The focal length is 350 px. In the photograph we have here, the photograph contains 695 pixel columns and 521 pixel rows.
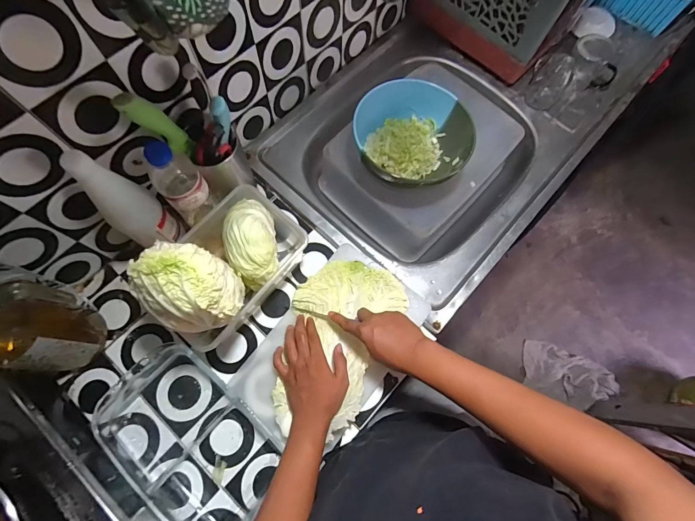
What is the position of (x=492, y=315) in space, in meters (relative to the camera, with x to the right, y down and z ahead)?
(0.585, 0.224, 1.412)

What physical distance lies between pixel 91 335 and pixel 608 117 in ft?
3.492

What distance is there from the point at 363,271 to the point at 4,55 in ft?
1.631

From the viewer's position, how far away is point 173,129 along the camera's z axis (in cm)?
45.1

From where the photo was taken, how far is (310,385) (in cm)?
51.7

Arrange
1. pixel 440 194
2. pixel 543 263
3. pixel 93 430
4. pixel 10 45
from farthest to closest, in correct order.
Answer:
pixel 543 263
pixel 440 194
pixel 93 430
pixel 10 45

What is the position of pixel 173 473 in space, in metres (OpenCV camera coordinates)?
(-0.259, 0.317, 0.513)

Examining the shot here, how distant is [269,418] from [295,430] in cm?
8.0

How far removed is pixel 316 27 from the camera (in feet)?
2.032

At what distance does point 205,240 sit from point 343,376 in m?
0.334

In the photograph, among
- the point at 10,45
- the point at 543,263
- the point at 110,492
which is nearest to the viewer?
the point at 10,45

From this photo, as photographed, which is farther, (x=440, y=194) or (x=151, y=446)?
(x=440, y=194)

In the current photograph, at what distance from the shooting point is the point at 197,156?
1.663 feet

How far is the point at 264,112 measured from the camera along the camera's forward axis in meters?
0.667

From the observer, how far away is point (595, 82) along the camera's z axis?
0.773 meters

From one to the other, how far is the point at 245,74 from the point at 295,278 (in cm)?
34.7

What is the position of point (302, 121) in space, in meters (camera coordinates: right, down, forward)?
(-0.092, -0.282, 0.713)

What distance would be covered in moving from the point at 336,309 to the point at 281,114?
1.346ft

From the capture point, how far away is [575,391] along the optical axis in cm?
129.7

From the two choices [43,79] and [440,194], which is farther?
[440,194]

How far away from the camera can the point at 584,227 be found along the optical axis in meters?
1.545

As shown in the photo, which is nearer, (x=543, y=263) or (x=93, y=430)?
(x=93, y=430)

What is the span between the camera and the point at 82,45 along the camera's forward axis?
0.374 m
